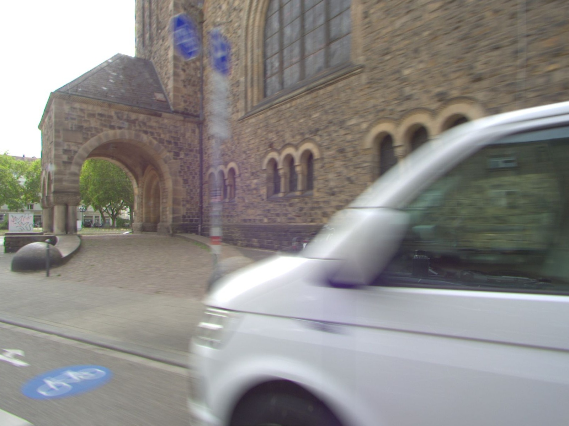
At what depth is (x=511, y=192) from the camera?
132 centimetres

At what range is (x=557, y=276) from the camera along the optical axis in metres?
2.45

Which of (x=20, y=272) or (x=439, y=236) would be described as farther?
(x=20, y=272)

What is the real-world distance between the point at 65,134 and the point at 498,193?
17796mm

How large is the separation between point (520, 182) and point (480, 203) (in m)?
0.14

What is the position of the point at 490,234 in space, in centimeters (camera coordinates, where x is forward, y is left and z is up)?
(134, -76, -8)

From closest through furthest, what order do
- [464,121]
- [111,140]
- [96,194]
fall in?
[464,121] < [111,140] < [96,194]

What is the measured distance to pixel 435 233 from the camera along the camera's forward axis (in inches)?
54.4

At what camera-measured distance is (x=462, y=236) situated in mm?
1356

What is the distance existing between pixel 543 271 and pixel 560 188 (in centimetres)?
56

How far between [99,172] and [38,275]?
193 feet

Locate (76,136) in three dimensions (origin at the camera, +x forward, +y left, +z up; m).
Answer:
(15.46, 9.46, 3.35)

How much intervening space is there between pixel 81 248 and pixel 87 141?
5605 mm

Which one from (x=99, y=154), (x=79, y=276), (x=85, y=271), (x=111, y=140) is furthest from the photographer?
(x=99, y=154)

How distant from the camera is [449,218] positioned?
1.34 meters

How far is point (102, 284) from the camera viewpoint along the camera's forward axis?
7.80m

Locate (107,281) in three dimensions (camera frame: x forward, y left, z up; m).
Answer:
(8.16, 4.26, -1.58)

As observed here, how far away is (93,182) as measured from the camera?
6204 cm

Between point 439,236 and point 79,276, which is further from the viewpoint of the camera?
point 79,276

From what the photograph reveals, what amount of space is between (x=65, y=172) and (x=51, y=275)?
26.6ft

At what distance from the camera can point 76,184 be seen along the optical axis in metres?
15.4

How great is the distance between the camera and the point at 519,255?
2640 millimetres

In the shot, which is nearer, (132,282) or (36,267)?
(132,282)
